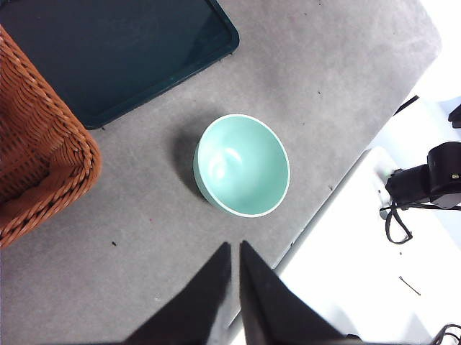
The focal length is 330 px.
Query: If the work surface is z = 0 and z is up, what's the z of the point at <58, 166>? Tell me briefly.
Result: Its height is 0.029 meters.
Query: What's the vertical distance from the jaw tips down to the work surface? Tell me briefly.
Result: The tips are 0.245 meters up.
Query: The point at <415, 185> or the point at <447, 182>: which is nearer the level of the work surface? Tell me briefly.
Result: The point at <415, 185> is lower.
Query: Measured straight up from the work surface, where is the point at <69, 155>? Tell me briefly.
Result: Its height is 0.048 meters.
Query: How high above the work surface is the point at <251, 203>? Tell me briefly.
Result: It's 0.020 meters up.
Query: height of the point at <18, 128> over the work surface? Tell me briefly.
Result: Its height is 0.016 meters.
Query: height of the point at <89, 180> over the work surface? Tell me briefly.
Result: It's 0.061 meters up.
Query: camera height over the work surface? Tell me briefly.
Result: It's 0.356 meters up.
